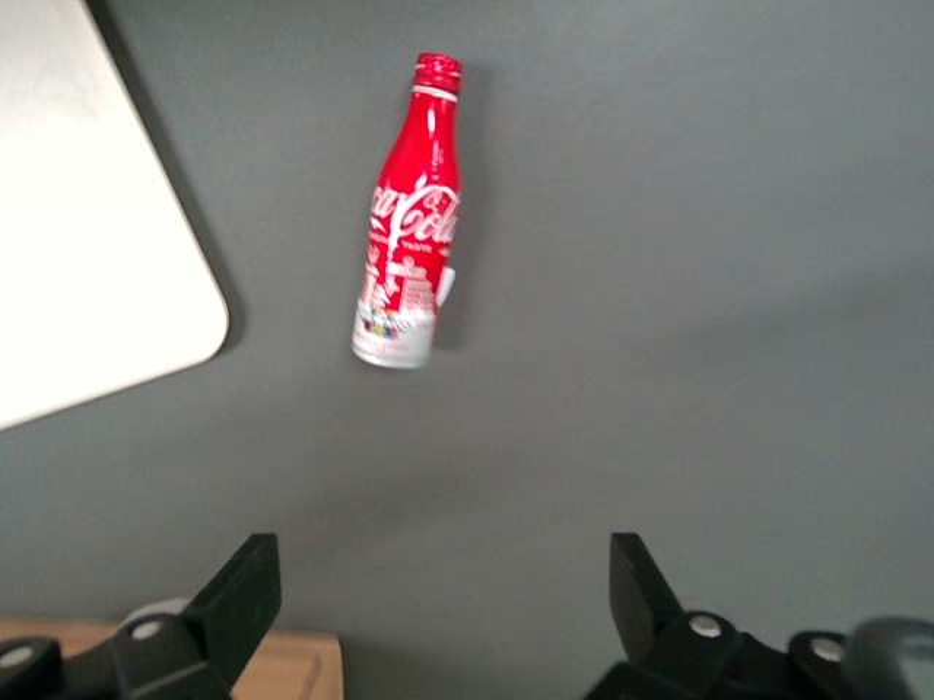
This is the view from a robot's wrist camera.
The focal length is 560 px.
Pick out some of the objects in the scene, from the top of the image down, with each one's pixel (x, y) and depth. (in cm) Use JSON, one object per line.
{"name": "red coca-cola bottle", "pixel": [416, 196], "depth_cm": 32.4}
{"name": "white board", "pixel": [107, 286], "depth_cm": 38.7}

